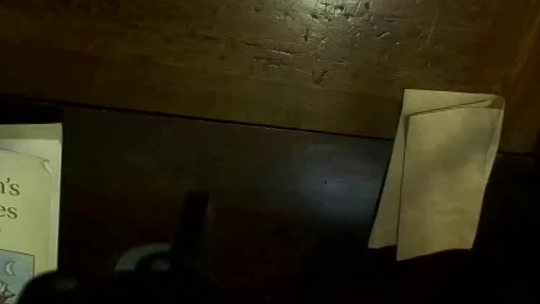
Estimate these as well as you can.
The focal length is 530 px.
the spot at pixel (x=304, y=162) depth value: 471mm
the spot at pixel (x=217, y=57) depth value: 405mm
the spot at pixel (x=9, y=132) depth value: 345mm
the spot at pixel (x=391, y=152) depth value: 494mm
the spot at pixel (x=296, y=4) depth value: 406mm
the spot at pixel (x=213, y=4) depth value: 388mm
